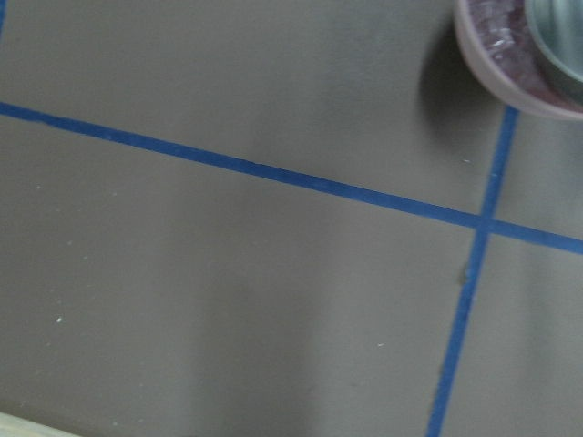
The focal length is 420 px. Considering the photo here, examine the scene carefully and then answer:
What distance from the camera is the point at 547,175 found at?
304 millimetres

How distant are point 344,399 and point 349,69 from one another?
0.247m

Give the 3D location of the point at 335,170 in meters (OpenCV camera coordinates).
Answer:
(0.032, -0.035, 0.316)

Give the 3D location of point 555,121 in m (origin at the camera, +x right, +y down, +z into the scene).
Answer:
(0.189, -0.069, 0.303)

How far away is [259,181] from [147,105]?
10.7 centimetres

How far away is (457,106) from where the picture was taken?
30.9cm

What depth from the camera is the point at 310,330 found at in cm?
31.7

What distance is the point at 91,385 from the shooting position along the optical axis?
0.331m

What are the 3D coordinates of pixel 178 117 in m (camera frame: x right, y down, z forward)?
(-0.089, -0.077, 0.326)

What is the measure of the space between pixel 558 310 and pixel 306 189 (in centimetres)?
20.2

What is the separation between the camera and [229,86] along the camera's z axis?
0.323m

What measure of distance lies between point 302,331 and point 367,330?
0.048 metres

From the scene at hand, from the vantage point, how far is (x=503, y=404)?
305 mm

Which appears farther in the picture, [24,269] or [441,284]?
[24,269]

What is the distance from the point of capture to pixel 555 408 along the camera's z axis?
30.2cm

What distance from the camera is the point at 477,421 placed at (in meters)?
0.307

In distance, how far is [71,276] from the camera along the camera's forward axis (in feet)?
1.092

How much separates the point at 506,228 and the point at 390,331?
0.371 feet

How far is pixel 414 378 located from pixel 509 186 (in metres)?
0.157

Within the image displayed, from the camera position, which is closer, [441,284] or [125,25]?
[441,284]
